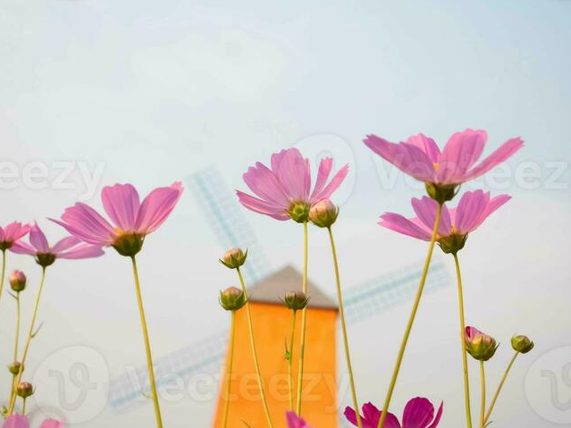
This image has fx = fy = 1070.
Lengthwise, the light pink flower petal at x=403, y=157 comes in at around 3.6 cm.
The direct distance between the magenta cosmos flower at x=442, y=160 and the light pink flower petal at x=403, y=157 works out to 2.4 cm.
